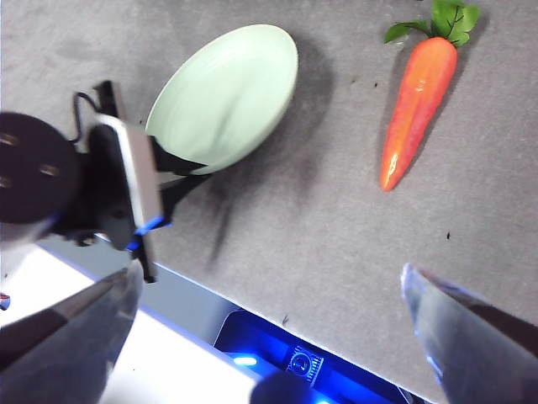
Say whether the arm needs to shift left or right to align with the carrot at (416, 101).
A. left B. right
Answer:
B
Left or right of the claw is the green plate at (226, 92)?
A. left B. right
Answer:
A
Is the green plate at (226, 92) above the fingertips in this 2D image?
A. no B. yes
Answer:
B
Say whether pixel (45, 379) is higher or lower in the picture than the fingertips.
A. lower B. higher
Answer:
A
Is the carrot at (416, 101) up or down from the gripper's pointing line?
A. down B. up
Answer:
B
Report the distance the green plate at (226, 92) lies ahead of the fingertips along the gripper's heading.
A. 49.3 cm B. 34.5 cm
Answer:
B
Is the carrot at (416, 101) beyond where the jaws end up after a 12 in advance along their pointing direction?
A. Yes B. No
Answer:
B
